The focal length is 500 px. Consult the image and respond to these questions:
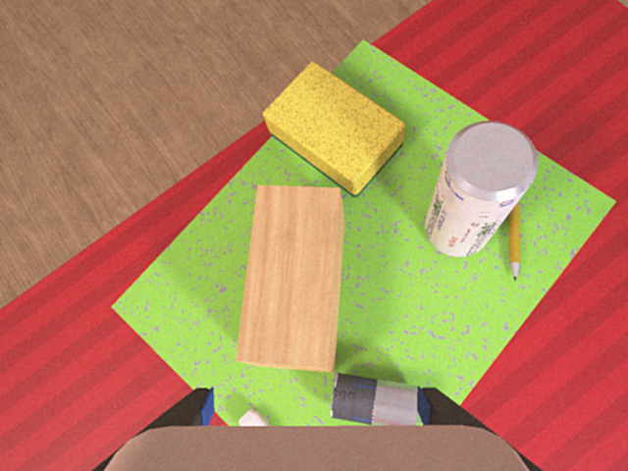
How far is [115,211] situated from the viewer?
47.77 inches

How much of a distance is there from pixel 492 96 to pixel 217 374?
0.34 m

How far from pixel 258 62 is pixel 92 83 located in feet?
1.46

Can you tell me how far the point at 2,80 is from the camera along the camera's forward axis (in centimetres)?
136.9

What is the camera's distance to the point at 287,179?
1.492 ft

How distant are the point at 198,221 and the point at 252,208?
5.0 centimetres

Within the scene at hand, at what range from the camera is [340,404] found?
1.188ft

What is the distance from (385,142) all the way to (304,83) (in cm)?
9.0

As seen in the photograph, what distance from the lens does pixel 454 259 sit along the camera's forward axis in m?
0.42

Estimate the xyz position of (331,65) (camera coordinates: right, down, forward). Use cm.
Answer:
(4.3, -42.8, 127.0)

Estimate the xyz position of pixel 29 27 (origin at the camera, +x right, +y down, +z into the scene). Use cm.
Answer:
(-79.7, -58.2, 141.5)

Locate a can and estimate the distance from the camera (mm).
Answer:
[479, 185], 293 mm

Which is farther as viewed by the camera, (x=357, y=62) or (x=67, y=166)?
(x=67, y=166)

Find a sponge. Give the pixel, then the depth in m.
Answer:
(335, 129), 0.423 m

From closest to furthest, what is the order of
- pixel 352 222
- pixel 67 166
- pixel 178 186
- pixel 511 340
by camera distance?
1. pixel 511 340
2. pixel 352 222
3. pixel 178 186
4. pixel 67 166

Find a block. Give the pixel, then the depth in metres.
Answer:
(292,279), 0.353 metres

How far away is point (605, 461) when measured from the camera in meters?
0.36

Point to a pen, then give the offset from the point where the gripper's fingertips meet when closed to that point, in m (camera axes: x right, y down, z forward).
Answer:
[514, 239], offset (0.161, -0.048, 0.248)

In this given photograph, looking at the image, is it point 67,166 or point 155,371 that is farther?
point 67,166

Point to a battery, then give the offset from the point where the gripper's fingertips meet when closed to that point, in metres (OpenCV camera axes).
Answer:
[374,401], offset (0.042, 0.067, 0.200)

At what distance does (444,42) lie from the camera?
18.88 inches

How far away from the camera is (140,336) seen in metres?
0.43
